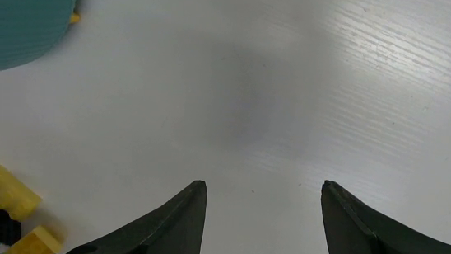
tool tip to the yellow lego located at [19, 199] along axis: 0.078 m
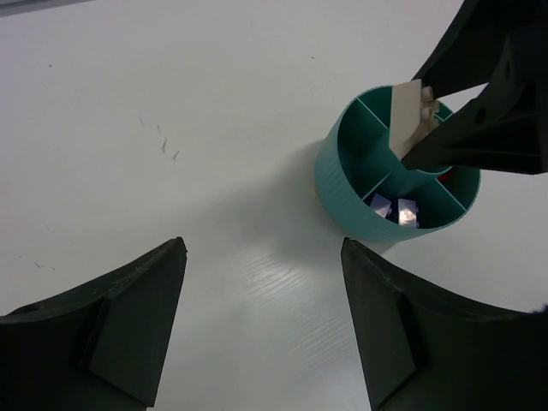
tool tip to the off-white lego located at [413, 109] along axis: 0.107 m
